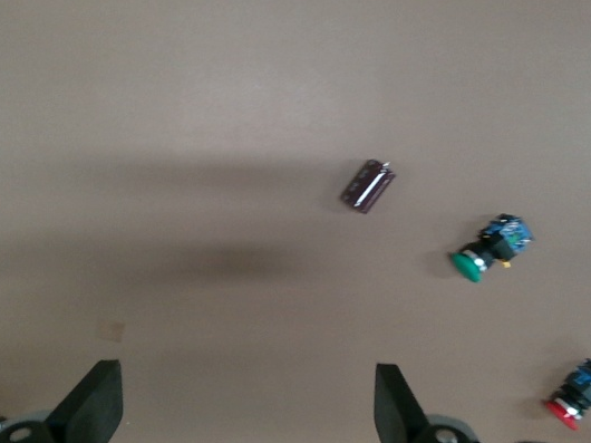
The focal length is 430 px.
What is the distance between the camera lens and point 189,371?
483 mm

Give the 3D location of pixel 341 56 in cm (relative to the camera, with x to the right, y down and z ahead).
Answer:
(4.6, -16.5, 42.9)

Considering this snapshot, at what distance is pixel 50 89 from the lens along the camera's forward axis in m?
0.409

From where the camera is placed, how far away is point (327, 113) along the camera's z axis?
439 millimetres

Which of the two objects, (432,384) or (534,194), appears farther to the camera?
(432,384)

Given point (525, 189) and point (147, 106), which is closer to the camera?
point (147, 106)

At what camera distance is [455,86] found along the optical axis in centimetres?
44.6

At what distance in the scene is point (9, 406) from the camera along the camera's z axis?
0.471 m

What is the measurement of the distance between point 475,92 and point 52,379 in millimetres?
552

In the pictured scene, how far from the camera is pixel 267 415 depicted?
504mm

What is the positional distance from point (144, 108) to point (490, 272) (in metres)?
0.413

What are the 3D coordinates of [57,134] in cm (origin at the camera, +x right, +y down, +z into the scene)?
(-23.7, -8.7, 41.8)

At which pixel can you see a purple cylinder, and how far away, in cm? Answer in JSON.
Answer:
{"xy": [367, 185], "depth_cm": 43.5}

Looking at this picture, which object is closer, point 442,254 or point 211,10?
point 211,10

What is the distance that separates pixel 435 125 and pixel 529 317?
25.3cm

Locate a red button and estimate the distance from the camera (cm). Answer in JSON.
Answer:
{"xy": [580, 392], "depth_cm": 51.3}

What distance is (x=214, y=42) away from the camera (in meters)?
0.415

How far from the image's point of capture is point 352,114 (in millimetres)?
442

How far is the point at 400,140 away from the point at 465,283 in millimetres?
181

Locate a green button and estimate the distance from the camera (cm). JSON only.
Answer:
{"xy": [491, 250], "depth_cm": 46.3}
